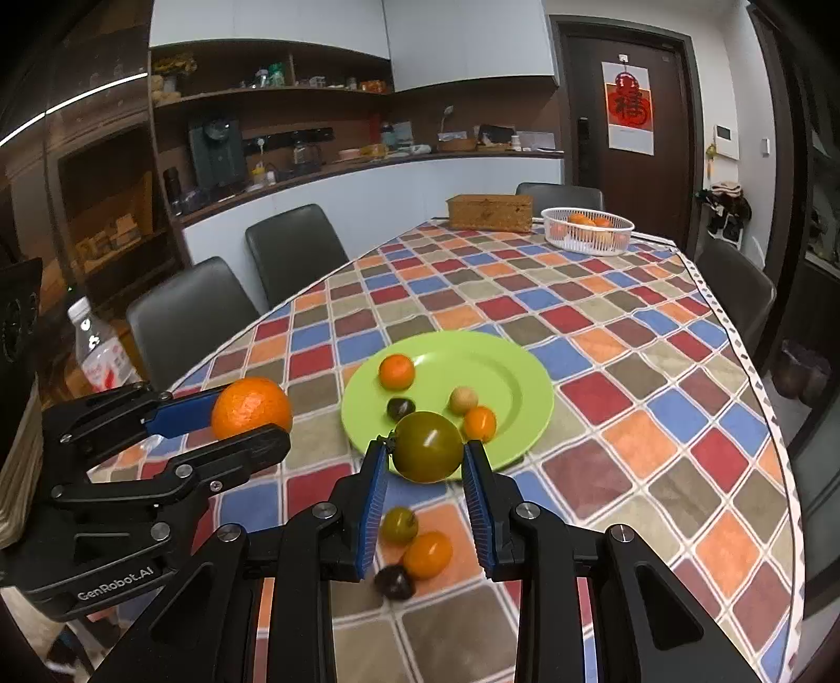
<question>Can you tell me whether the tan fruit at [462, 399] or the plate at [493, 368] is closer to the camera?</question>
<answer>The tan fruit.</answer>
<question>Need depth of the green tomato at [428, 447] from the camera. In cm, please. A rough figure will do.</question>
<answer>11 cm.</answer>
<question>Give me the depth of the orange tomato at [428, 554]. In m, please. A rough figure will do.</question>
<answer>0.19 m.</answer>
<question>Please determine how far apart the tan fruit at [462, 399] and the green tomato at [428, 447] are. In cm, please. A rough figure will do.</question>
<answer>20 cm.</answer>
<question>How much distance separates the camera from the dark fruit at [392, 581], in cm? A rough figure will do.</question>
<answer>18 cm.</answer>
